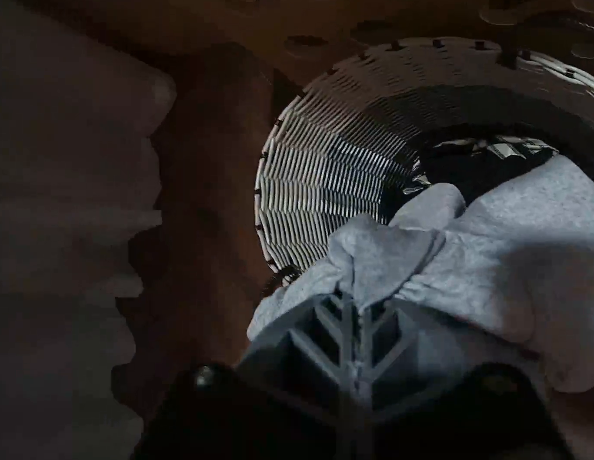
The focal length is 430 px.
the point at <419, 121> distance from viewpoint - 0.54 m
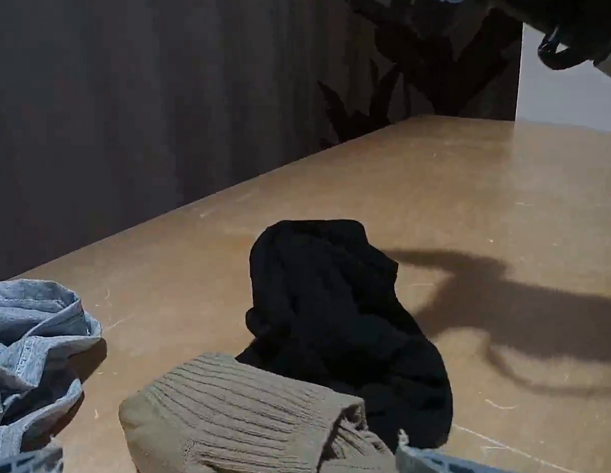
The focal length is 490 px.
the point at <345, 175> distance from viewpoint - 0.66 m
